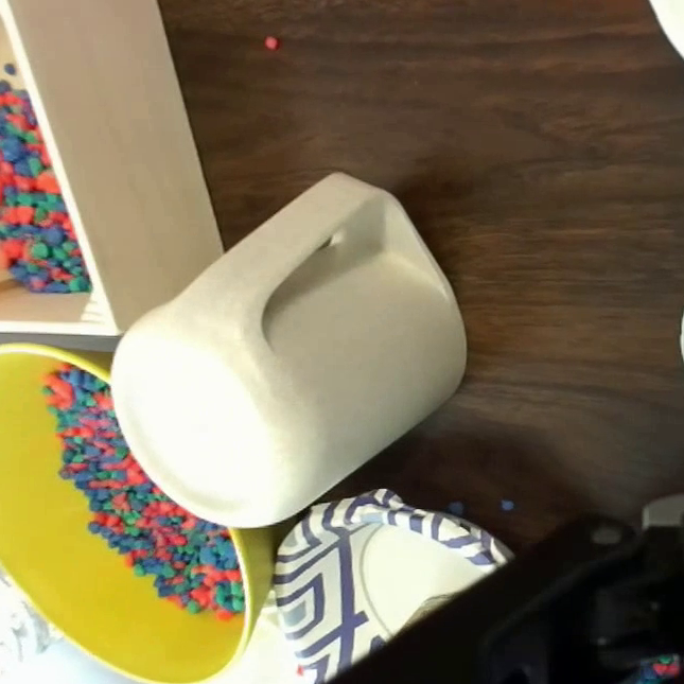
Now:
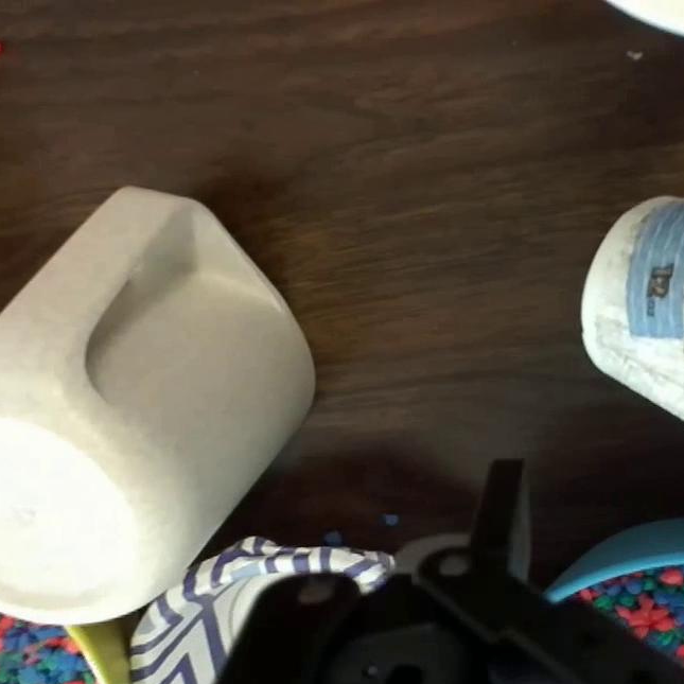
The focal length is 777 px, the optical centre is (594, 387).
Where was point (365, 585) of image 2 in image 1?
[462, 558]
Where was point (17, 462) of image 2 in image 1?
[199, 385]
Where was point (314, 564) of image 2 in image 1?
[426, 527]
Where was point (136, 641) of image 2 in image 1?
[281, 551]
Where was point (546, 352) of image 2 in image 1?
[669, 384]
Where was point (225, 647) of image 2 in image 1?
[355, 574]
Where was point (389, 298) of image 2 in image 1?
[539, 305]
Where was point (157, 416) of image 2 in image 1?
[310, 371]
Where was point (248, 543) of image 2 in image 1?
[380, 494]
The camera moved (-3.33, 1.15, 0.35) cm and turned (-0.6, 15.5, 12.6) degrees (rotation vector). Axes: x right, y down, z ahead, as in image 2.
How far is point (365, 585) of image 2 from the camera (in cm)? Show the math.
In image 1: (462, 558)
Lens distortion: small
Without the rotation = (462, 558) rotated by (0.6, -15.5, -12.6) degrees = (277, 614)
Disparity in x = 277 - 365 = -88 px
Pixels from centre = 277 - 594 = -317 px
Depth = (focal length * move right - pixels from centre * move ahead) / disparity = (777 * (-3.33) - (-317) * 0.35) / (-88) = (-2587.41 - (-110.95)) / (-88) = -2476.46 / (-88) = 28.1 cm
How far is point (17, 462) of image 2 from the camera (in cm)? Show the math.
In image 1: (199, 385)
Lens distortion: small
Without the rotation = (199, 385) rotated by (0.6, -15.5, -12.6) degrees = (-103, 506)
Disparity in x = -103 - 17 = -120 px
Pixels from centre = -103 - 594 = -697 px
Depth = (focal length * move right - pixels from centre * move ahead) / disparity = (777 * (-3.33) - (-697) * 0.35) / (-120) = (-2587.41 - (-243.95)) / (-120) = -2343.46 / (-120) = 19.5 cm
